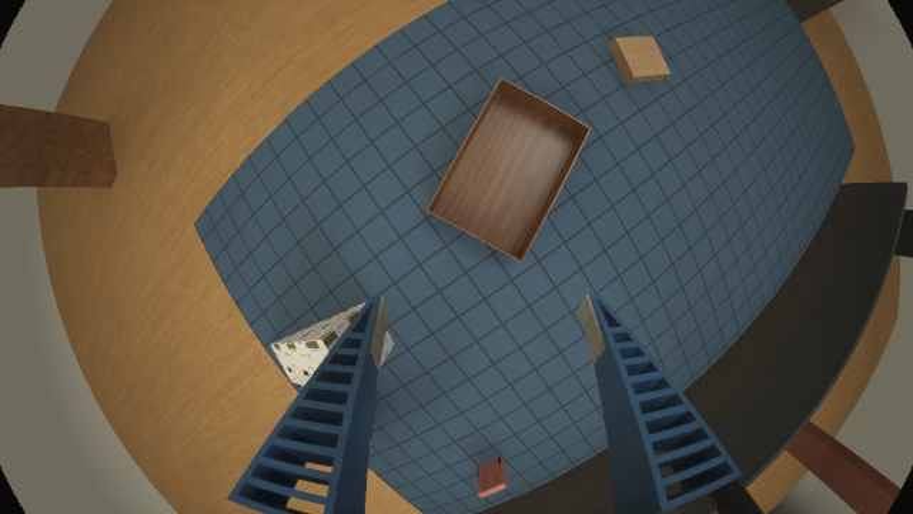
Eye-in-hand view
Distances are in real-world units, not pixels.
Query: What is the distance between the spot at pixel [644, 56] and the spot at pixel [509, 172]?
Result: About 237 millimeters.
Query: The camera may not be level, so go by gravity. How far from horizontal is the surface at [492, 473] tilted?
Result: About 90°.
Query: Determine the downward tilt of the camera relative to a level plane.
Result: About 83°.
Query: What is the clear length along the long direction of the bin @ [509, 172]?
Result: About 155 millimeters.
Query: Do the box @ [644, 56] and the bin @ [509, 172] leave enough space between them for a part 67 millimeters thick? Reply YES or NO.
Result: YES.
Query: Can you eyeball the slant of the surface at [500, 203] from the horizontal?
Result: About 0°.
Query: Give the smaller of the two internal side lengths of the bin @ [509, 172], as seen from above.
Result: About 103 millimeters.
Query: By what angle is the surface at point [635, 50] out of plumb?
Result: About 90°.
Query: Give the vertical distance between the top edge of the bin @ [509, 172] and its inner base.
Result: About 38 millimeters.
